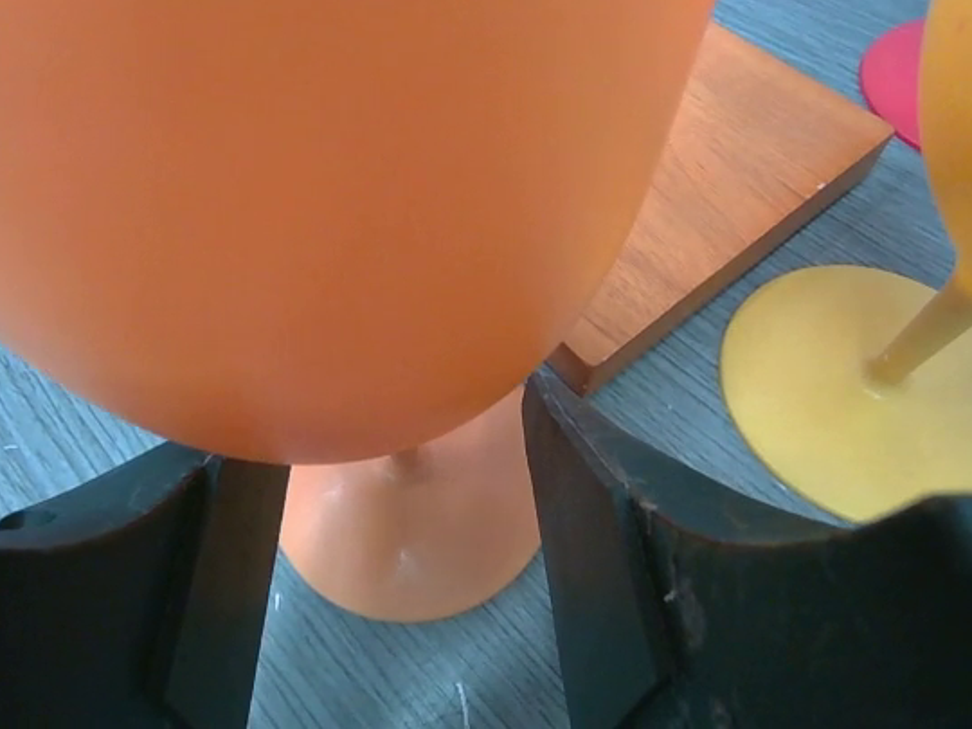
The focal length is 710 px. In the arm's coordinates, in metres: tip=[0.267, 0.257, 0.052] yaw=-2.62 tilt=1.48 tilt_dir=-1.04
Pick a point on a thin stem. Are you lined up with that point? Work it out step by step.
Thin stem: at (953, 310)
Where the gripper would land if lowered straight down: (419, 459)
Error right in the picture ~ 0.113 m
Error up in the picture ~ 0.011 m
Picture right, in the arm's axes = (cos(yaw), sin(yaw)) = (cos(-2.62), sin(-2.62)) = (-0.867, -0.498)
Picture up, in the arm's axes = (-sin(yaw), cos(yaw)) = (0.498, -0.867)
Move = error right * picture right + error up * picture up = 0.113 * (-0.867, -0.498) + 0.011 * (0.498, -0.867) = (-0.092, -0.066) m
Goal = tip + move = (0.267, 0.257) + (-0.092, -0.066) = (0.175, 0.191) m
Distance to move = sqrt((-0.092)**2 + (-0.066)**2) = 0.113 m
Lined up (within 0.02 m)? 0.113 >= 0.02, so no
